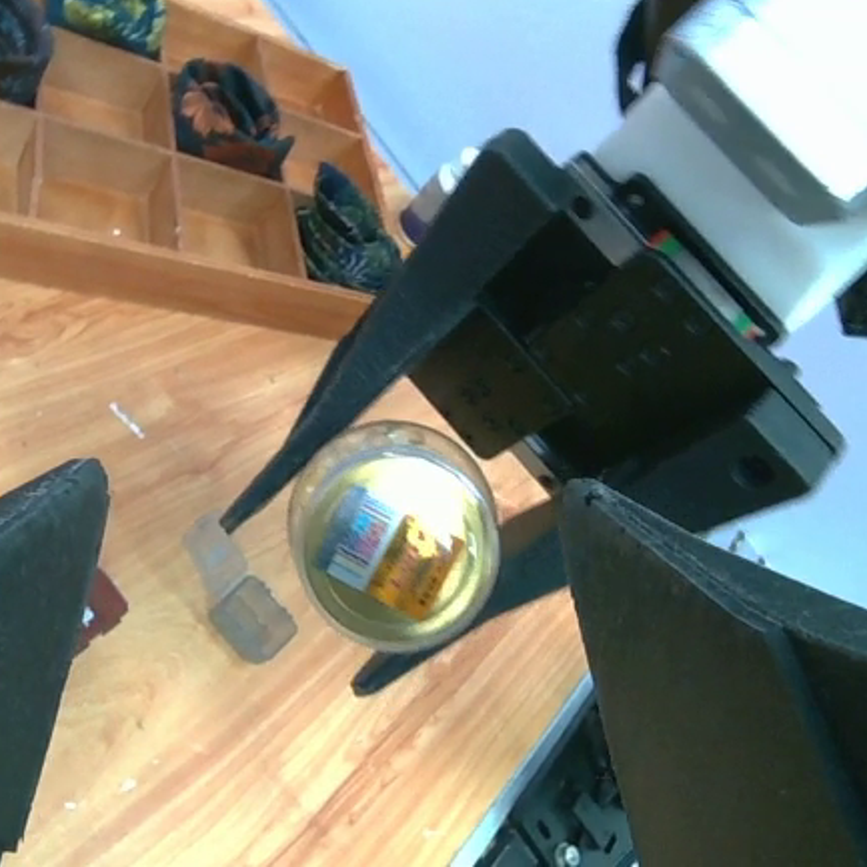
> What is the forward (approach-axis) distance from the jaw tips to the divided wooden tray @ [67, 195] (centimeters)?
33.0
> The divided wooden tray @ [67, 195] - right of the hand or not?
no
